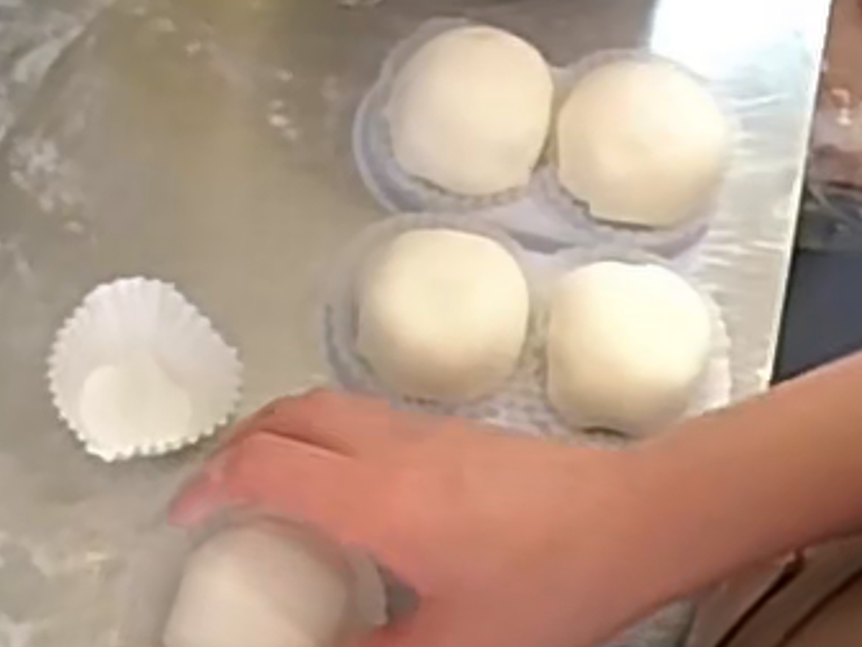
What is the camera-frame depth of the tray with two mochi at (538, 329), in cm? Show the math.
Opposite edges: (336, 299), (731, 372)
Actual size parallel to the image plane ≈ 14.7 cm
Size in the image = √((731 - 336)² + (372 - 299)²) = 402 px
Focal length ≈ 1480 px
Depth = focal length × actual size / size in the image = 1480 × 14.7 / 402 = 54.1 cm
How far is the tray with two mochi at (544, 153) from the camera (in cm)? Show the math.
Opposite edges: (359, 107), (729, 173)
Actual size parallel to the image plane ≈ 14.7 cm
Size in the image = √((729 - 359)² + (173 - 107)²) = 376 px
Depth = focal length × actual size / size in the image = 1480 × 14.7 / 376 = 57.9 cm
